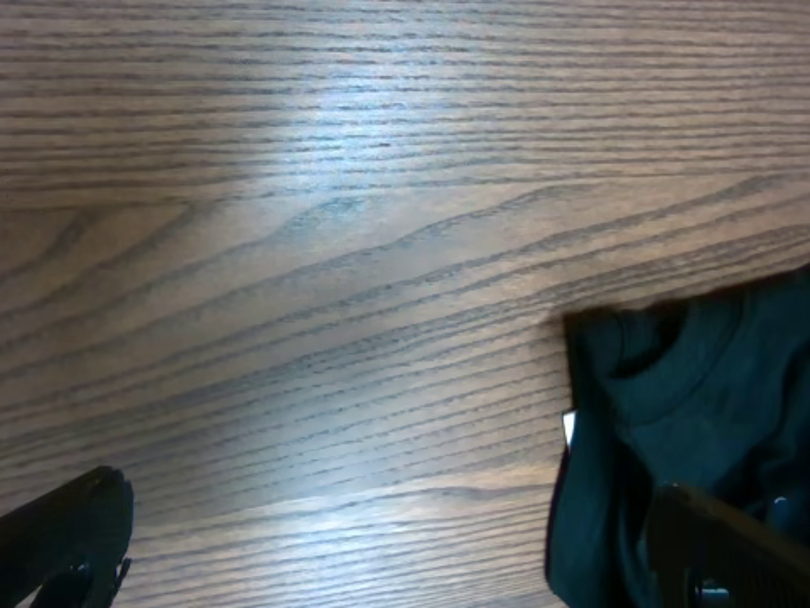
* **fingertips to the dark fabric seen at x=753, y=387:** 246 millimeters
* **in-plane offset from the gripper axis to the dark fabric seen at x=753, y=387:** right by 176 millimeters / down by 81 millimeters
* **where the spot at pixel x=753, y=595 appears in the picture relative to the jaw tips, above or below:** below
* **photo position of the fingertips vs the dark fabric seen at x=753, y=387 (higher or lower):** lower
